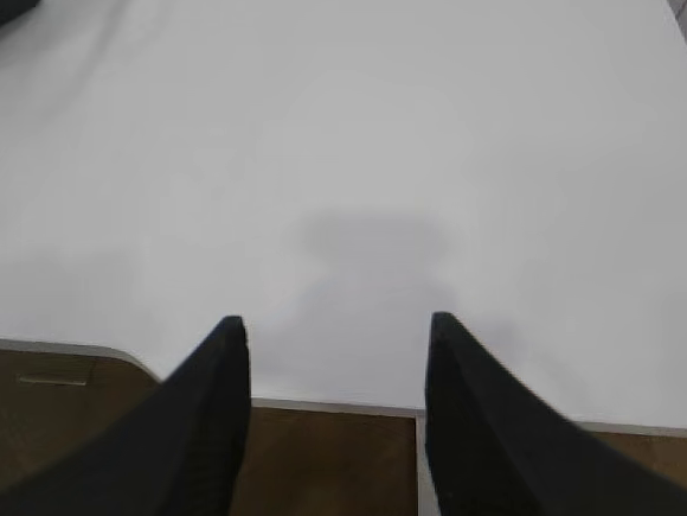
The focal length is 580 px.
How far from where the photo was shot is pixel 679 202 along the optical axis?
0.428 meters

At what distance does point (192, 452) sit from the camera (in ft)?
0.252

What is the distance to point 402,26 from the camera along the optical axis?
521mm

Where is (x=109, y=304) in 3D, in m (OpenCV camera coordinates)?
(-0.145, 0.028, 0.362)

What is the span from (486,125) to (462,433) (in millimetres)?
401

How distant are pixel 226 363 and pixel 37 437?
1205 millimetres

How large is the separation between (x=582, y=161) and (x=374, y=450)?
0.843 meters

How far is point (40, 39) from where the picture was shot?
0.486 metres

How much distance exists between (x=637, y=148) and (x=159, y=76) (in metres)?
0.386

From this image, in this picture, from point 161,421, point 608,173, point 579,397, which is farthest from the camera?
point 608,173

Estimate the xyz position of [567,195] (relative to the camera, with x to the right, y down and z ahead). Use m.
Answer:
(0.164, -0.046, 0.426)

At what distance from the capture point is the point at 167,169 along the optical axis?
1.379ft

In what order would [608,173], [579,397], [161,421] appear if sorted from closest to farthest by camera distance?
[161,421], [579,397], [608,173]

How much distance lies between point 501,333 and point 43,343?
10.90 inches

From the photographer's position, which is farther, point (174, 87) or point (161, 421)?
point (174, 87)

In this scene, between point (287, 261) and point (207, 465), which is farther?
point (287, 261)

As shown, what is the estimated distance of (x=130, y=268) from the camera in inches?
14.80

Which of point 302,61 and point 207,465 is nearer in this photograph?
point 207,465

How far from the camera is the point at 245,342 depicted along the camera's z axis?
118 mm

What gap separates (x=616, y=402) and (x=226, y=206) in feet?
0.905

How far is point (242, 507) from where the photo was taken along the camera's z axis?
1.091 metres

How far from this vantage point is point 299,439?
115.4cm

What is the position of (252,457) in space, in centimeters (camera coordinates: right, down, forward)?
(-17.3, 37.9, 113.4)
